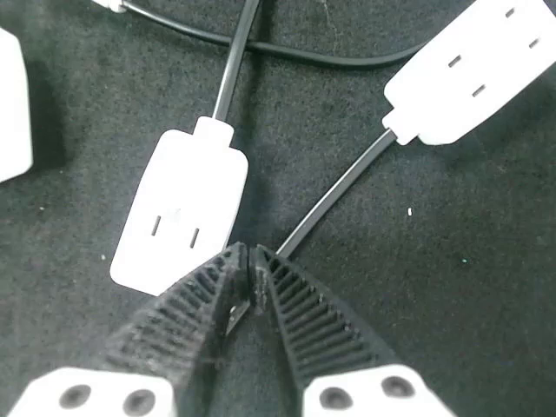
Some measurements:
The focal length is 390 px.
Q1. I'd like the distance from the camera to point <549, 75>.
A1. Close to 5.5 in.

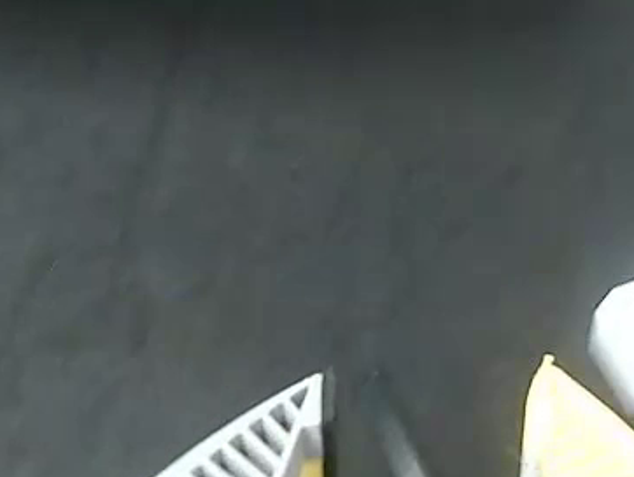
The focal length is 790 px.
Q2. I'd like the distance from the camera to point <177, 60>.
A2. Close to 12.2 in.

